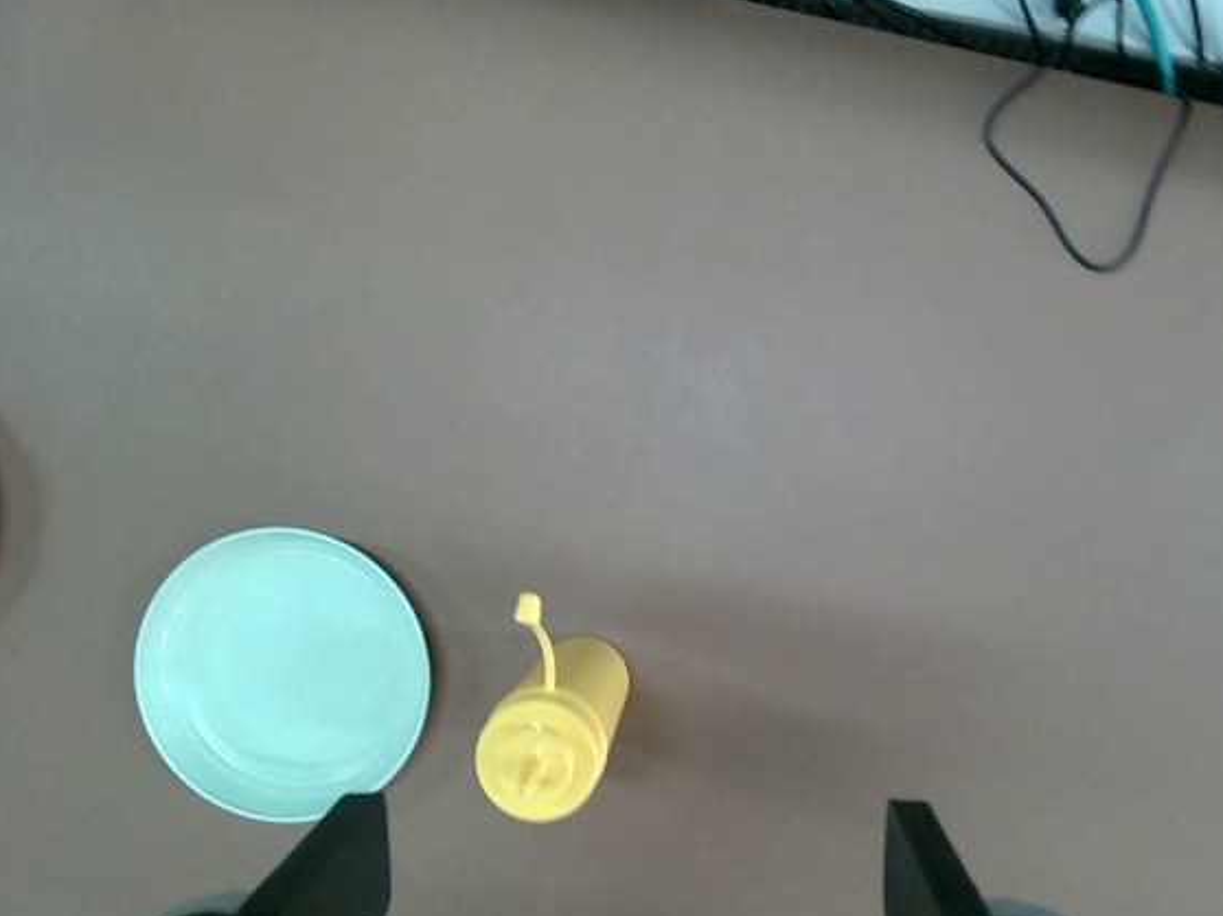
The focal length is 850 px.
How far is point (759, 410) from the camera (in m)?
0.571
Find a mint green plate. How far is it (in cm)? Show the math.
Position in the image: (283, 673)
Edge pixels: (150, 735), (412, 609)
Apparent size = √((412 − 150)² + (735 − 609)²) = 291 px
Real size ≈ 19.7 cm
Depth = focal length × real size / apparent size = 850 × 19.7 / 291 = 57.5 cm
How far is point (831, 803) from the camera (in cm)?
58.1
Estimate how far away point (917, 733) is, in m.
0.578
